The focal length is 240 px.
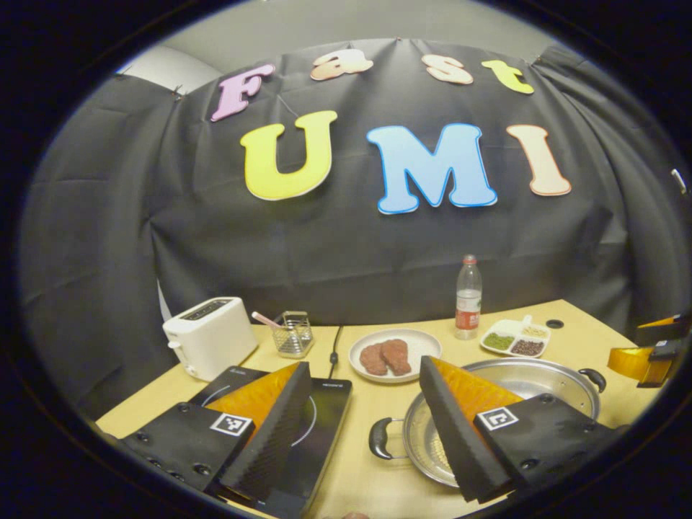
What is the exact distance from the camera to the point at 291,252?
0.716 metres

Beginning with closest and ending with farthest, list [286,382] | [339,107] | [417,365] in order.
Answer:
[286,382]
[417,365]
[339,107]

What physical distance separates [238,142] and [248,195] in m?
0.267

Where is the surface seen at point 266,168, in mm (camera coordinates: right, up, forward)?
(-270, 347, 687)

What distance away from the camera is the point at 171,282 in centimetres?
80.3

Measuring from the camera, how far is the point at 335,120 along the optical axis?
2.096ft

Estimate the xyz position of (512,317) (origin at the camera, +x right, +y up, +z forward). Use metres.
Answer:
(0.500, -0.197, 0.540)

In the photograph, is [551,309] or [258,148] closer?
[551,309]

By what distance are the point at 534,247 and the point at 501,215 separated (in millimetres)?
168

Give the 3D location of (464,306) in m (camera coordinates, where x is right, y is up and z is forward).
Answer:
(0.287, -0.130, 0.496)

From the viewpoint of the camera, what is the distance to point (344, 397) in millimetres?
324

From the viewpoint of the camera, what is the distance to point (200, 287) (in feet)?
2.603

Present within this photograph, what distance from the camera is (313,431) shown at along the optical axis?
0.245 m

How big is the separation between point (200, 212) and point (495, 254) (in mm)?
1038

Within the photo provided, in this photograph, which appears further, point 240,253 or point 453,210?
point 240,253

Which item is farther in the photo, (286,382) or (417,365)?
(417,365)

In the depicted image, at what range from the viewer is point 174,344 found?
0.387 metres

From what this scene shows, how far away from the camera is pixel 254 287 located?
0.758 m

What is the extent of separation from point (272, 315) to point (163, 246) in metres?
0.621

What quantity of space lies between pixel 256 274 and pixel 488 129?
97.9cm

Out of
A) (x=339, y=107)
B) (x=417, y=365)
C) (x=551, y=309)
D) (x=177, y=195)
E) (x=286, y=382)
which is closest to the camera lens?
(x=286, y=382)

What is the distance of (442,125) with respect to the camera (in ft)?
1.906

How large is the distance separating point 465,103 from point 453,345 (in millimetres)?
891
